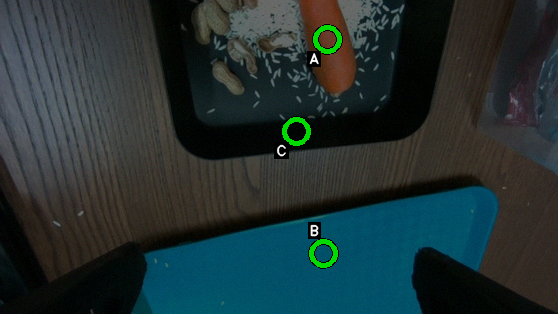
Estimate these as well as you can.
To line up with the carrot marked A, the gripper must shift right.
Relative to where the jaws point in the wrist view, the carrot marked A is 60 millimetres up.
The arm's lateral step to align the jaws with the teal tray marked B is 48 millimetres right.
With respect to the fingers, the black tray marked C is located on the right.
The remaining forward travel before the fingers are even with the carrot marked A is 132 millimetres.
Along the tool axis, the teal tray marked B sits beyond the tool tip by 166 millimetres.
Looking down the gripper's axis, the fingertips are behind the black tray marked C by 147 millimetres.
